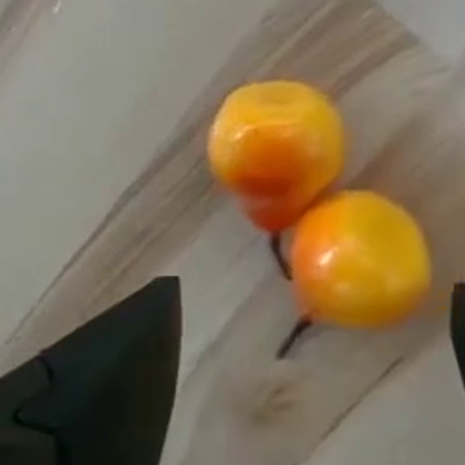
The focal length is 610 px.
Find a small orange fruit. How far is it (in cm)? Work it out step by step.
Position in the image: (360, 252)
Opposite edges: (292, 258), (428, 258)
Apparent span = 428 - 292 = 136 px
Real span ≈ 2.9 cm
Distance from the camera = focal length × real span / apparent span = 610 × 2.9 / 136 = 13.0 cm
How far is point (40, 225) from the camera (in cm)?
16.8
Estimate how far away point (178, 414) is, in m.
0.169
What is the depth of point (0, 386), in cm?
6.7
